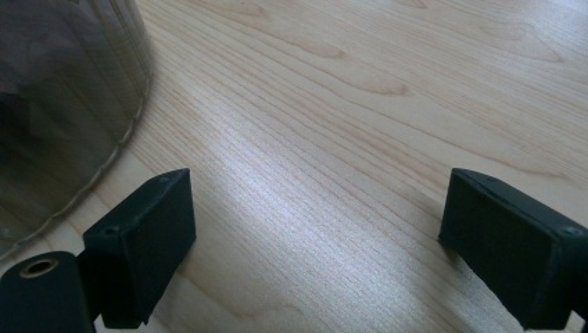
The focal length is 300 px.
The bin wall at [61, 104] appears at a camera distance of 8.8 cm.
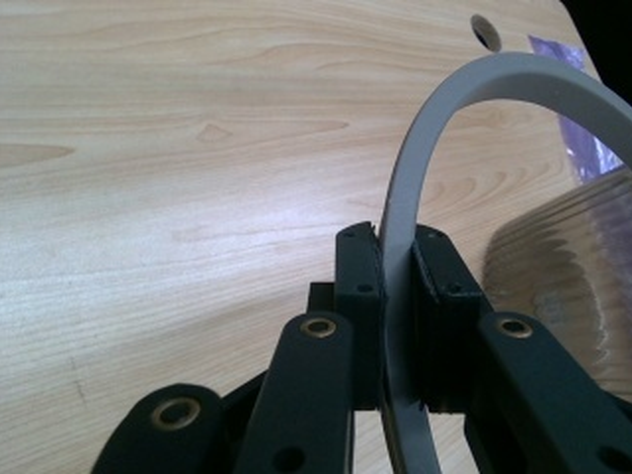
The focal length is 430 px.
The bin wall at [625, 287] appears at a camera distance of 24.0 cm.
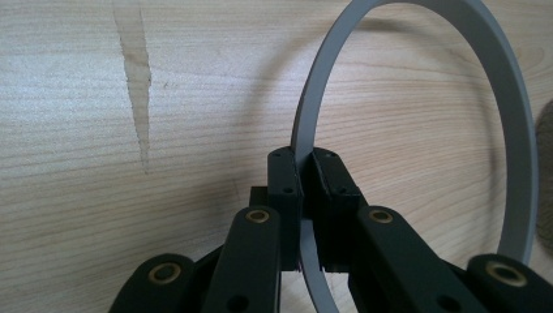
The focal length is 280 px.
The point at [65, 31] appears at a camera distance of 10.3 cm.
